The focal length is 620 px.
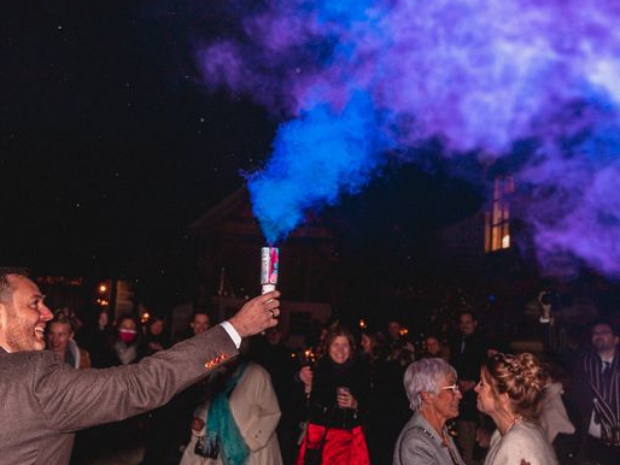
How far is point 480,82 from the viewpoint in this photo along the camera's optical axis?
11.9 meters

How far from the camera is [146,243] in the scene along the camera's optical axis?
87.3ft

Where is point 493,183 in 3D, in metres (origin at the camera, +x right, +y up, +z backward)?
(4.88, 1.30, -16.72)

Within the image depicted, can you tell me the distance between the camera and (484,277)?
15.7 meters

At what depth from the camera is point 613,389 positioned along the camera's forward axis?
22.9 feet

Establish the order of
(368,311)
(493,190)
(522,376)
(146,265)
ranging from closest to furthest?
(522,376), (493,190), (368,311), (146,265)

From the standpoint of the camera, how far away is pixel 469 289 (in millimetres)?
14909

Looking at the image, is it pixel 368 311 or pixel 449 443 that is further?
pixel 368 311

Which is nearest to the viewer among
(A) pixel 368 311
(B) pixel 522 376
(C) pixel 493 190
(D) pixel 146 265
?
(B) pixel 522 376

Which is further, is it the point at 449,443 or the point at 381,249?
the point at 381,249

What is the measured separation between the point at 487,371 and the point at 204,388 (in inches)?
138

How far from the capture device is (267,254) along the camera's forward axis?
3.23 meters

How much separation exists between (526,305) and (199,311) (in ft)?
30.1

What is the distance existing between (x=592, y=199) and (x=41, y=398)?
11373mm

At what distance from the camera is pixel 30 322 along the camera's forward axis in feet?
8.40

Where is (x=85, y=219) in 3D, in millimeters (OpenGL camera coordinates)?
(-8644, 487, -23754)

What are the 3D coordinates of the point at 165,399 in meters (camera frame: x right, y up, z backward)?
(-0.54, -0.63, -2.35)

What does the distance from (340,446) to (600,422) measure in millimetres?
3172

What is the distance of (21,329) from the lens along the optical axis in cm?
253

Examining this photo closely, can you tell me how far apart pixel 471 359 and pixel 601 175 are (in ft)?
16.3

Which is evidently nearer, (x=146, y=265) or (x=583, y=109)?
(x=583, y=109)

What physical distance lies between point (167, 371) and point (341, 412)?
13.1 ft

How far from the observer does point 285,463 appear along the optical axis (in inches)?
366
